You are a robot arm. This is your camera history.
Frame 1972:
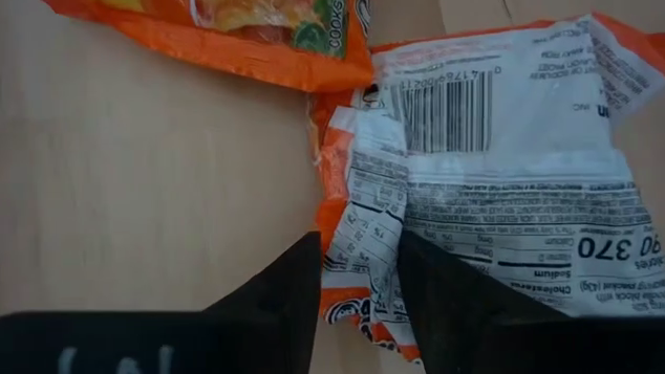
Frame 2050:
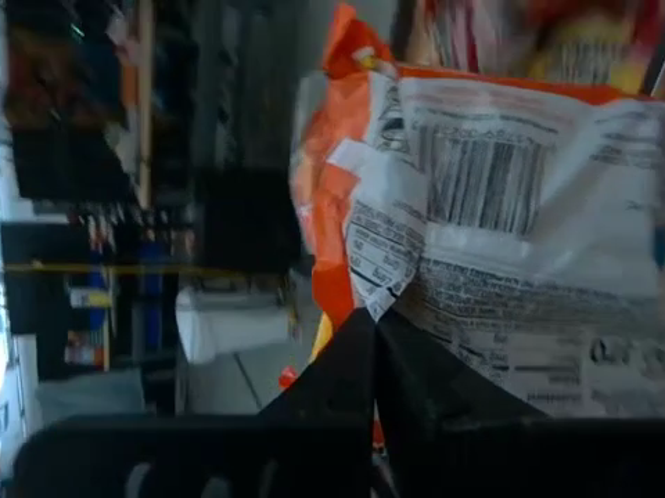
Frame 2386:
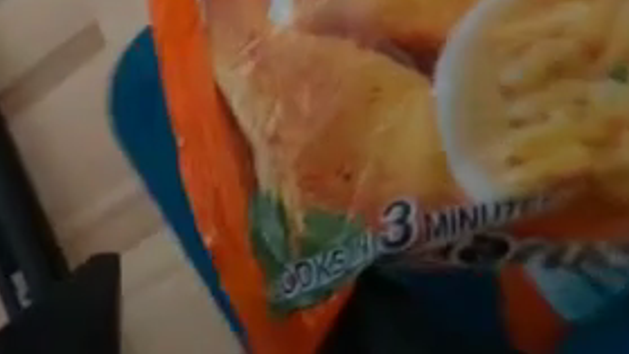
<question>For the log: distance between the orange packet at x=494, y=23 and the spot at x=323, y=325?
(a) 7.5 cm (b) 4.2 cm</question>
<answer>(b) 4.2 cm</answer>
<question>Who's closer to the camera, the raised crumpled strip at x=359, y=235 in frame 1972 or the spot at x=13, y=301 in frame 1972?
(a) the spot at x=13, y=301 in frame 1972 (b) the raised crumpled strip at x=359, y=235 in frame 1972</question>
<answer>(b) the raised crumpled strip at x=359, y=235 in frame 1972</answer>
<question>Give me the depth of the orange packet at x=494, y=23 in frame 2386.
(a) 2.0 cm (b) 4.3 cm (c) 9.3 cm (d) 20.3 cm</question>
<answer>(c) 9.3 cm</answer>
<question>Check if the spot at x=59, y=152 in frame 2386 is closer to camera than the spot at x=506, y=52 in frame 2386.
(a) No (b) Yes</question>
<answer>(a) No</answer>
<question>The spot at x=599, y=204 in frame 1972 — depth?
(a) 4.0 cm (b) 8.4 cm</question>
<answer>(b) 8.4 cm</answer>
